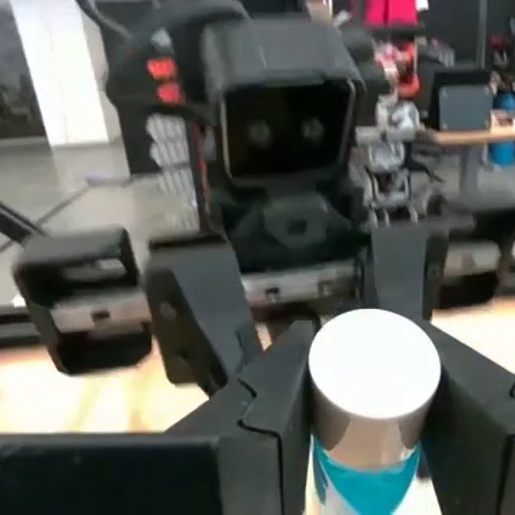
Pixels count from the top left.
What is the separation between the fingertips and the container at column 374, row 356? (in cm) 2.4
